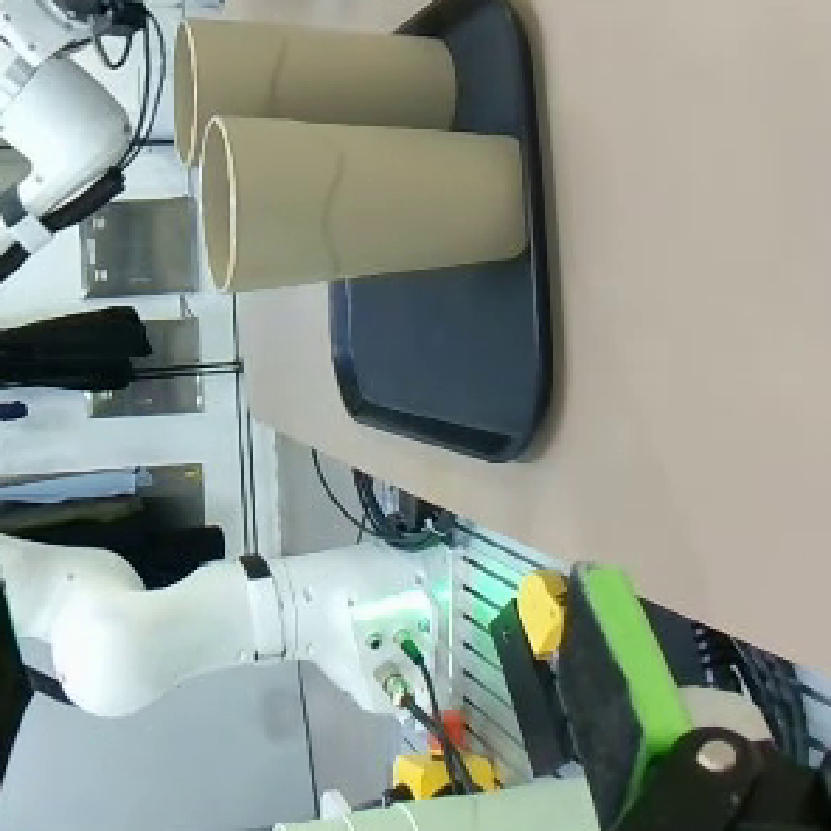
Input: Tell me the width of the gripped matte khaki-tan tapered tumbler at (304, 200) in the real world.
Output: 72 mm
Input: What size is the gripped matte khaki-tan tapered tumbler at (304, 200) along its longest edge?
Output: 167 mm
